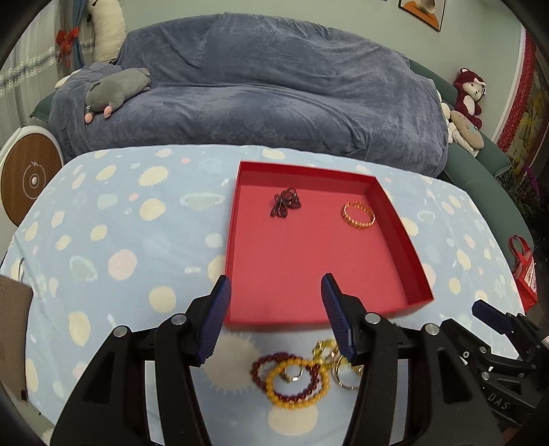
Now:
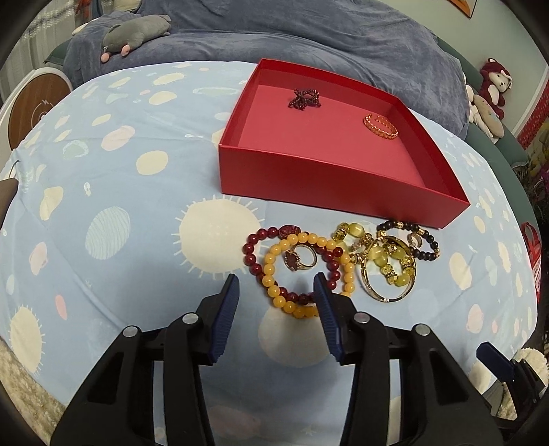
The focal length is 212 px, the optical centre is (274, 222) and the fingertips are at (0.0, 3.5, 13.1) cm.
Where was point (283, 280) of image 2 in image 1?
[279, 389]
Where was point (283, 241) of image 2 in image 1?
[277, 367]
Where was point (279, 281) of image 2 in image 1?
[277, 391]
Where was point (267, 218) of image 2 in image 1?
[263, 347]
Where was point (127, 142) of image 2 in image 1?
[133, 274]
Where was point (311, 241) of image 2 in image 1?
[297, 363]
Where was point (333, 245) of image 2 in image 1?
[312, 363]
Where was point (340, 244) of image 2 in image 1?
[318, 360]
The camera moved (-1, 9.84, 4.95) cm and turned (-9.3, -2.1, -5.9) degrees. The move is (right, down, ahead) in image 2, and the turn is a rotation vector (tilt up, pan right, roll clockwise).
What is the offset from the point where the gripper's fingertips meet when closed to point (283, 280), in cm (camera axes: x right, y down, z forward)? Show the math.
Same point in image 1: (279, 389)
Lens distortion: too large to triangulate
Depth ≈ 13.7 cm
Right of the camera = (x − centre x) × depth / focal length = (283 − 274) × 13.7 / 212 = 0.6 cm
Down from the camera = (y − centre y) × depth / focal length = (280 − 222) × 13.7 / 212 = 3.7 cm
From the fingertips = (right, down, depth) − fingertips = (0.6, 3.7, 13.7) − (0.0, 3.5, 13.1) = (0.6, 0.2, 0.6) cm
Would the fingertips close on that exact spot? maybe
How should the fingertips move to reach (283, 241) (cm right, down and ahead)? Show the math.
Same point in image 1: (277, 367)
Lens distortion: too large to triangulate
Depth ≈ 14.0 cm
Right of the camera = (x − centre x) × depth / focal length = (283 − 274) × 14.0 / 212 = 0.6 cm
Down from the camera = (y − centre y) × depth / focal length = (241 − 222) × 14.0 / 212 = 1.3 cm
From the fingertips = (right, down, depth) − fingertips = (0.6, 1.3, 14.0) − (0.0, 3.5, 13.1) = (0.6, -2.2, 0.9) cm
Would the fingertips close on that exact spot? no
